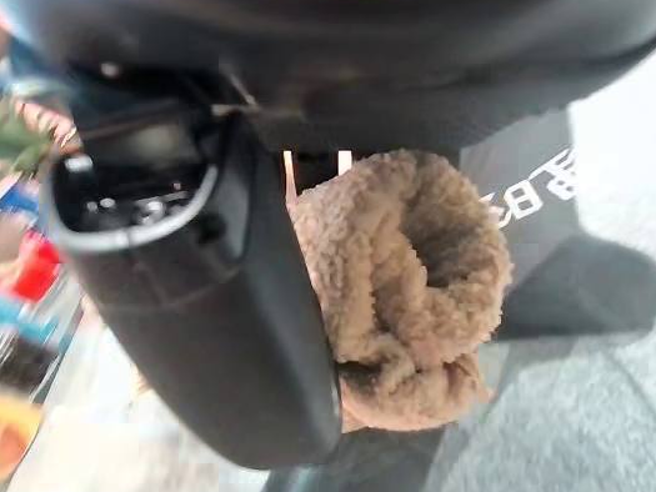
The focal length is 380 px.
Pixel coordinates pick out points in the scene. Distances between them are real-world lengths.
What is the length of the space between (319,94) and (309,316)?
44 millimetres

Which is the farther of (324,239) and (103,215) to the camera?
(324,239)

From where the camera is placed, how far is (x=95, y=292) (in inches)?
2.38

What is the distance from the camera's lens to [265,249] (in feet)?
0.222

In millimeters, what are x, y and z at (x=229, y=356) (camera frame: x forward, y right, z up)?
(73, -19, -21)

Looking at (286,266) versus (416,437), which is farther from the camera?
(416,437)

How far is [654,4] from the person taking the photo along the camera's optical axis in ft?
0.169

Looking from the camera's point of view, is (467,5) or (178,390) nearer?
(467,5)

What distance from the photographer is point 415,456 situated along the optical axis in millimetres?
141

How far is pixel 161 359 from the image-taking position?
7.0cm

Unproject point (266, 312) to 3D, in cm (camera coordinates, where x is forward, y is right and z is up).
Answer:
(7.0, -1.2, -1.2)

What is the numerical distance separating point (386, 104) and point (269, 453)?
3.17 inches

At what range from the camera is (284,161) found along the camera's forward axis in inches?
3.69

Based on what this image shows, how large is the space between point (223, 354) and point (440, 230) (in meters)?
0.058

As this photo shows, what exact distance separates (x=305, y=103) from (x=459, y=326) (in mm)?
58

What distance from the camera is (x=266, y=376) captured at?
0.253 feet

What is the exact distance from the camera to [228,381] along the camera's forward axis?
2.99 inches
